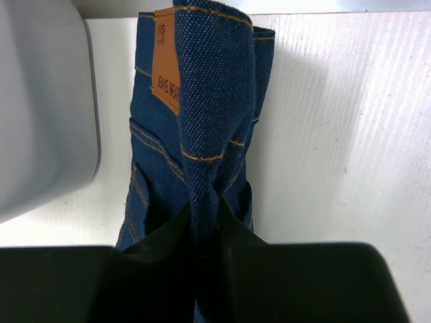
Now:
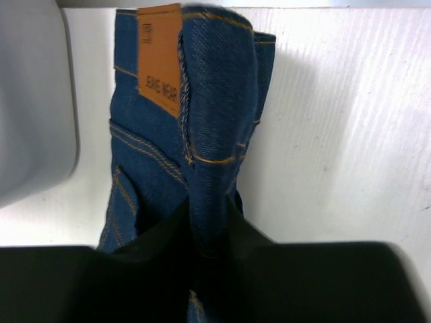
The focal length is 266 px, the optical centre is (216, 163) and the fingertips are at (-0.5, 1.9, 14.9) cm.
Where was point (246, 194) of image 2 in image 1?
[263, 196]
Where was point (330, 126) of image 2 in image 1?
[350, 128]
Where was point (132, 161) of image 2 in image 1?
[147, 158]
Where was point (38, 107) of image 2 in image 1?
[63, 111]
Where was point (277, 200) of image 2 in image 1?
[295, 202]
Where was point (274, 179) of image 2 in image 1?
[292, 181]
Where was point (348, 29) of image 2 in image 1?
[367, 33]
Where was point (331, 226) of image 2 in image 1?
[350, 227]
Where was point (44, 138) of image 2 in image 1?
[68, 141]
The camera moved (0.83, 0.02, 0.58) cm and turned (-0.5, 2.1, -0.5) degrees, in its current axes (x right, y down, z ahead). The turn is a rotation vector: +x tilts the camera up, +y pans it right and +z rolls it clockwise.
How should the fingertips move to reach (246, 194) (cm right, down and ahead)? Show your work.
Same point in image 1: (263, 196)
Lens distortion: small, but the shift is too small to rely on once the turn is undone
Estimated depth: about 22.2 cm
Right of the camera = (x - centre x) * depth / focal length = (246 - 216) * 22.2 / 266 = 2.5 cm
Down from the camera = (y - centre y) * depth / focal length = (194 - 163) * 22.2 / 266 = 2.6 cm
From the fingertips = (right, down, depth) - fingertips = (2.5, 2.6, 22.2) - (-0.5, 1.9, 14.9) = (3.0, 0.7, 7.3) cm
Between the fingers? no
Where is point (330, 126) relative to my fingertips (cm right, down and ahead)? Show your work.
Same point in image 1: (350, 128)
Lens distortion: small
Corrected for the turn = (350, 128) rotated by (0.5, -2.1, 0.5) degrees = (338, 127)
Disparity in x = 338 - 330 = 8 px, too small to triangulate
Estimated depth: about 18.4 cm
Right of the camera = (x - centre x) * depth / focal length = (330 - 216) * 18.4 / 266 = 7.9 cm
Down from the camera = (y - centre y) * depth / focal length = (126 - 163) * 18.4 / 266 = -2.6 cm
From the fingertips = (right, down, depth) - fingertips = (7.9, -2.6, 18.4) - (-0.5, 1.9, 14.9) = (8.4, -4.5, 3.5) cm
Between the fingers? no
